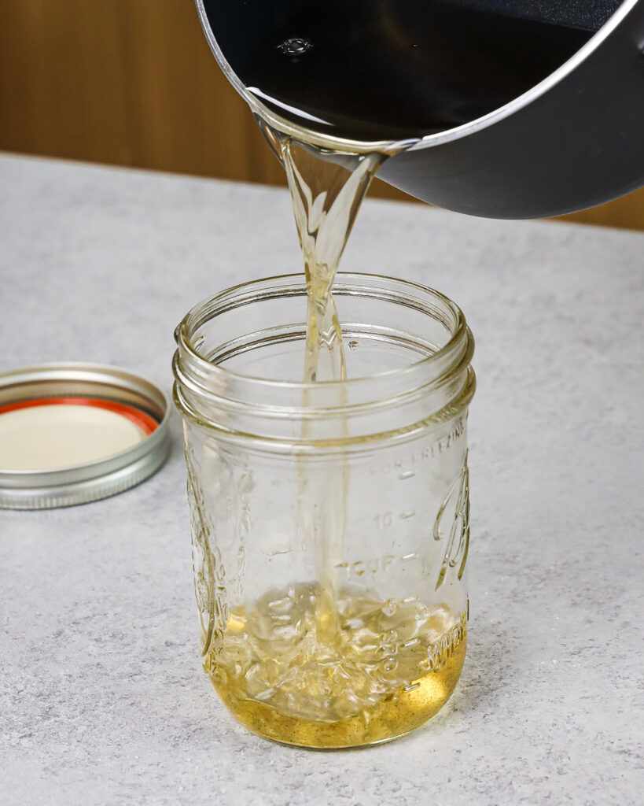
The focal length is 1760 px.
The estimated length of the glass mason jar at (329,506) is 5.3 inches.
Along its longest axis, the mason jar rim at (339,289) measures 3.3 inches.
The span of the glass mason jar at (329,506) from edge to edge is 3.1 inches.
